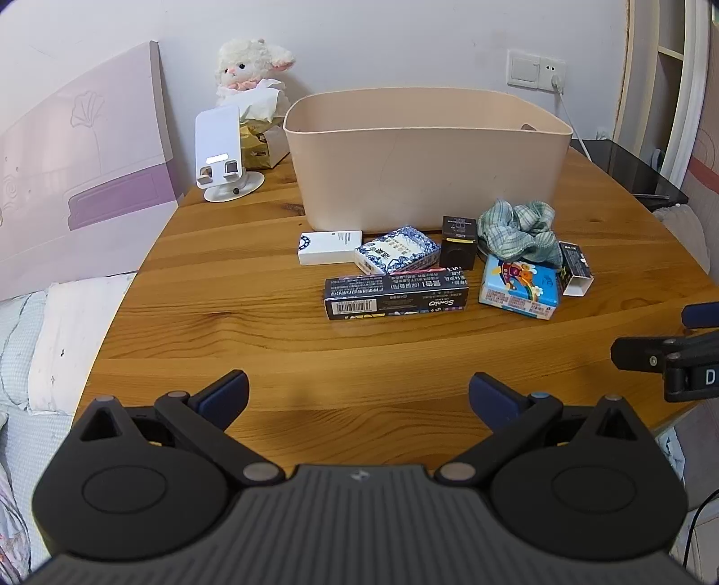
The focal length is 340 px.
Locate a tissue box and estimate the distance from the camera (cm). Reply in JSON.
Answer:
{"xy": [263, 135], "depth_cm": 47.2}

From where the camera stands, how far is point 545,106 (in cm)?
67.5

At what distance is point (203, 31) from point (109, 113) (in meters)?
0.286

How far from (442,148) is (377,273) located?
0.124 m

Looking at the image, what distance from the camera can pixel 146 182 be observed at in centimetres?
63.1

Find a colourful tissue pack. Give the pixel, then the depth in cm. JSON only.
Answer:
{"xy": [519, 286], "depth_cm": 25.4}

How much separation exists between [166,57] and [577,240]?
87.0 centimetres

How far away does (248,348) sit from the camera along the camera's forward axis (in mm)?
258

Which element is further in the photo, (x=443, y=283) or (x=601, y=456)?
(x=443, y=283)

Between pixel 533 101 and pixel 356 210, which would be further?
pixel 533 101

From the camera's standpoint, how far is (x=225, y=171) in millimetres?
406

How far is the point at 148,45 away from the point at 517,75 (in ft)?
2.812

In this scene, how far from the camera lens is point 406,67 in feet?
2.023

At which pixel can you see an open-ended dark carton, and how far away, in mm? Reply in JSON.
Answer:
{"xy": [575, 269], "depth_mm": 264}

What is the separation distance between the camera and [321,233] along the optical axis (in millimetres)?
333

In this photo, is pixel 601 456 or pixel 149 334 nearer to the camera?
pixel 601 456

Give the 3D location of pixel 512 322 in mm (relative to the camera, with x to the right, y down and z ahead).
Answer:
(125, 22, 258)

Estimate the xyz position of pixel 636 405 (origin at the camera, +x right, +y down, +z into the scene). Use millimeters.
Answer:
(214, 86, 186)

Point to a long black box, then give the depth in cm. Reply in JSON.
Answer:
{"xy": [397, 297], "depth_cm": 26.1}

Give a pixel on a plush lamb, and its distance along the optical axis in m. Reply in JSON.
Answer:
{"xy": [250, 65], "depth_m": 0.499}

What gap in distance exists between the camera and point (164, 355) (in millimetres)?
256

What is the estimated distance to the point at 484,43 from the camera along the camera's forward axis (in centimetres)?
57.0

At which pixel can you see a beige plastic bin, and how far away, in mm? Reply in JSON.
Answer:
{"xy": [427, 158], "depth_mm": 272}
